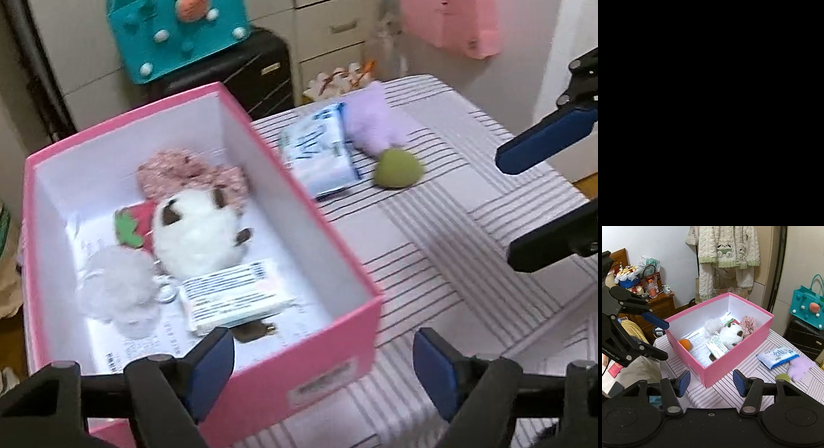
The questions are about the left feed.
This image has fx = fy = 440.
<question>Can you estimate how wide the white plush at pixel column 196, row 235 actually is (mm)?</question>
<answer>77 millimetres</answer>
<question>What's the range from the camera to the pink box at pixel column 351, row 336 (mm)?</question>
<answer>243 millimetres</answer>
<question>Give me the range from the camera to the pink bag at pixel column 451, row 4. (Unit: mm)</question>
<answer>972 millimetres</answer>
